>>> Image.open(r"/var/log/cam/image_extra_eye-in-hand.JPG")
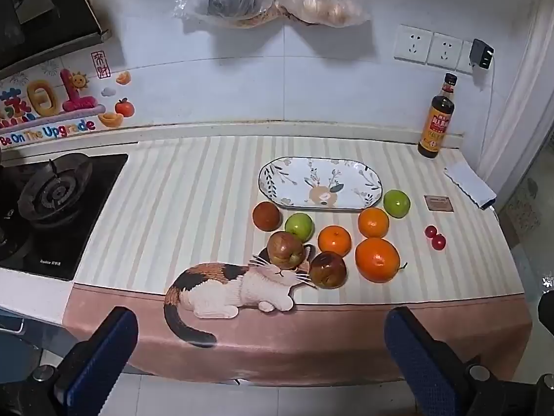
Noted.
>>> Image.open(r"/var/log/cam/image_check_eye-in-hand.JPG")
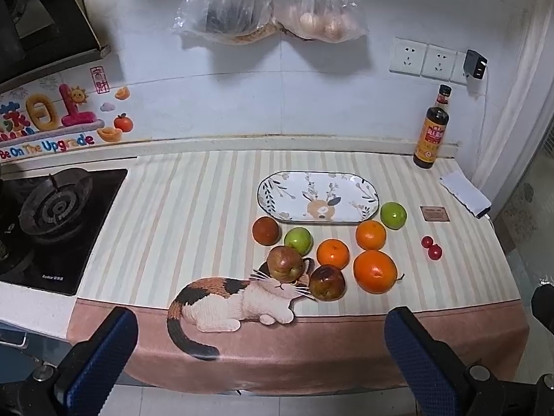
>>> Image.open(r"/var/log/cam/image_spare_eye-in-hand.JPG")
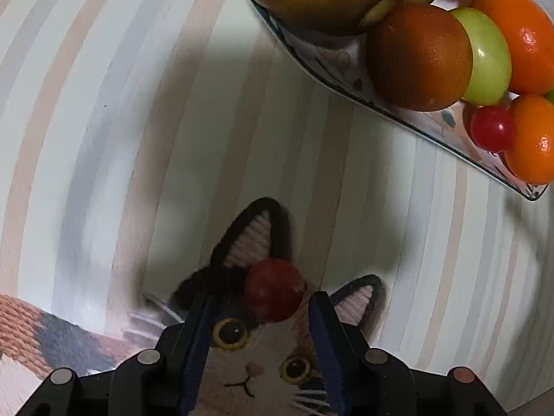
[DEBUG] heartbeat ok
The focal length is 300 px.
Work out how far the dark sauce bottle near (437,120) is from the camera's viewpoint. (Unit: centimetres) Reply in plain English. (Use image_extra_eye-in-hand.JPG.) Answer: Estimated at 62.4 cm.
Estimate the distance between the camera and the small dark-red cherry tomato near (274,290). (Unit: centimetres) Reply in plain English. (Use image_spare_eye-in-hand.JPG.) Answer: 12.6 cm or so.
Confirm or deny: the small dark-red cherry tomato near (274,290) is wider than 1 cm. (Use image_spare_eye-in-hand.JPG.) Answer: yes
